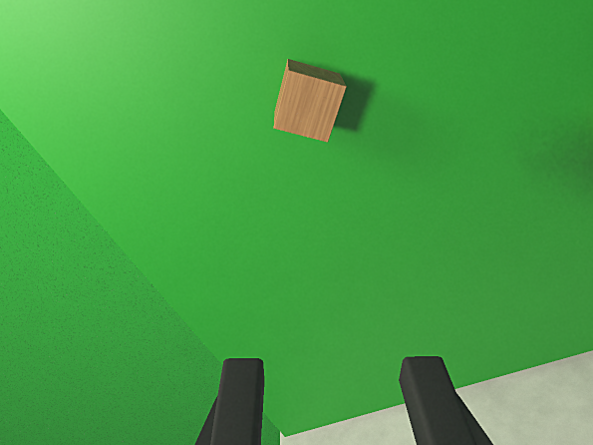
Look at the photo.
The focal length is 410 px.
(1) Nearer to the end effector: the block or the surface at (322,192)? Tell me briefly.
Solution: The block sits closer.
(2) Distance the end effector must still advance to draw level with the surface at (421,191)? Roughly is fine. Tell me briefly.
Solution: The surface at (421,191): 33 cm.
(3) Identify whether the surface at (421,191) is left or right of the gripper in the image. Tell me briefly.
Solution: Should be right.
